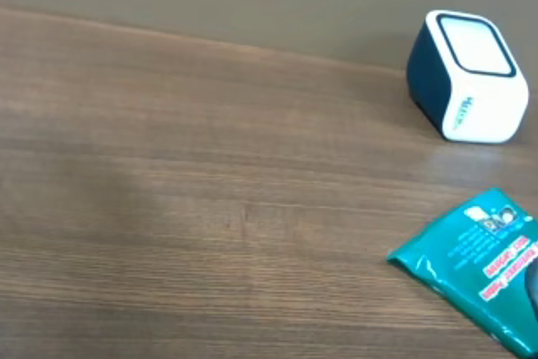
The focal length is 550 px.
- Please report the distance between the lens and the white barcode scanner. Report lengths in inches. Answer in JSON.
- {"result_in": 20.0}
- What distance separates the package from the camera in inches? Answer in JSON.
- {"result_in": 14.7}
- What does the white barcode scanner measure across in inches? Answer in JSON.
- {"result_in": 4.4}
